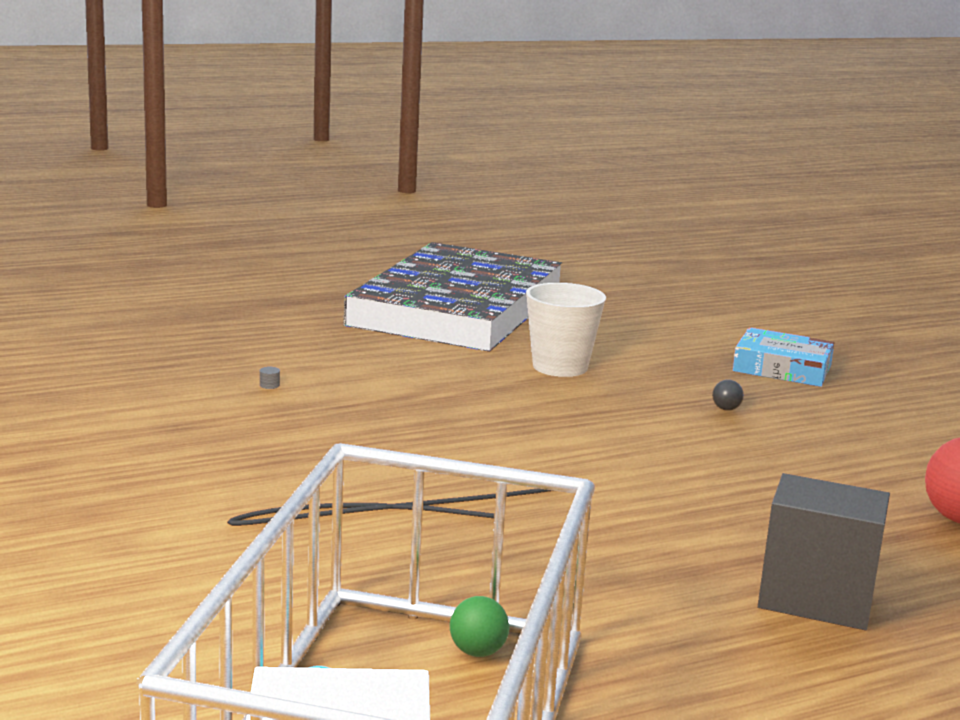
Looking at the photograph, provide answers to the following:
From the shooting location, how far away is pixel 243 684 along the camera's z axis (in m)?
0.91

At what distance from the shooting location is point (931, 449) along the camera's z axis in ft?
4.36

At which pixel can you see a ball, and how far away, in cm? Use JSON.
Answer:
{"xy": [479, 626], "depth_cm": 93.0}

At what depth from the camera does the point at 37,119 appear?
8.256ft

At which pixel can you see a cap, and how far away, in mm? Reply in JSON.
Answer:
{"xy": [269, 377], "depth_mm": 1375}

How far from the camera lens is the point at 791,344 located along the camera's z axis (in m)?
1.51

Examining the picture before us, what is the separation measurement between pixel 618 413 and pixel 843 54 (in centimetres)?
285.9

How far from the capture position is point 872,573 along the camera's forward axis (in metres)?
1.00

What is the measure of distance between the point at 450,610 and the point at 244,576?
0.732 feet

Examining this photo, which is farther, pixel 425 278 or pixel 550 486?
pixel 425 278

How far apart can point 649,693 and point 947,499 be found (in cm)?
37.2

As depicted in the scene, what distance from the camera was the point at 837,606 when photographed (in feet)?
3.32

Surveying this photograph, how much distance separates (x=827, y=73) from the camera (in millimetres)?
3584

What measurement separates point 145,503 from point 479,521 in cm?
26.5

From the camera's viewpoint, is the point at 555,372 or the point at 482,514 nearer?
the point at 482,514

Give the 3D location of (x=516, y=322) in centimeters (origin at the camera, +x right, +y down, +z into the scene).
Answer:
(4.1, -4.2, 159.2)

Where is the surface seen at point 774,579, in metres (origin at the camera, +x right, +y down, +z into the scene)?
(0.210, 0.156, 1.021)

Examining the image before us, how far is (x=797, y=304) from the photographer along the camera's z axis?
68.28 inches

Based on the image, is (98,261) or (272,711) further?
(98,261)
